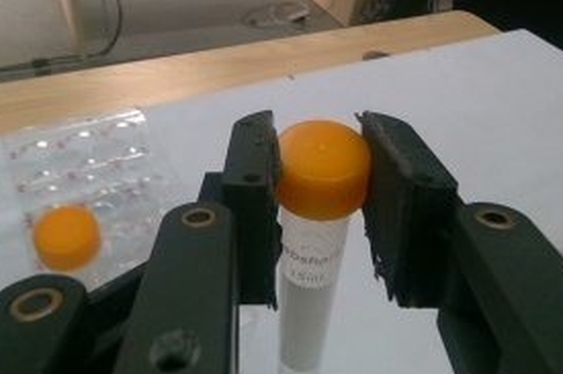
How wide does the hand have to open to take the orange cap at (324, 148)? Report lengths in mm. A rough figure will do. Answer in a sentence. The estimated width of the orange cap at (324, 148) is 19 millimeters.
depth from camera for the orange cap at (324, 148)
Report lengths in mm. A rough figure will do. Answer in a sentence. In camera coordinates, the orange cap at (324, 148) has a depth of 100 millimeters.
